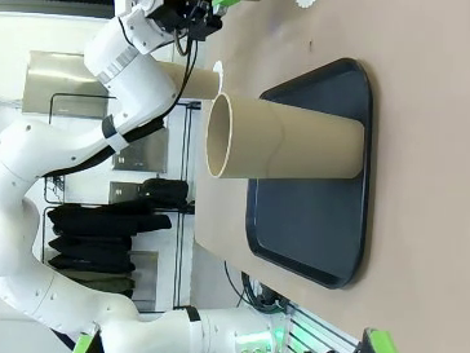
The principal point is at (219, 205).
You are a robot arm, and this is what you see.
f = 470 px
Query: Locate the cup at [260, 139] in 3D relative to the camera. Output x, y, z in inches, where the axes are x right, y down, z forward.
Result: (1.4, -2.6, 17.0)
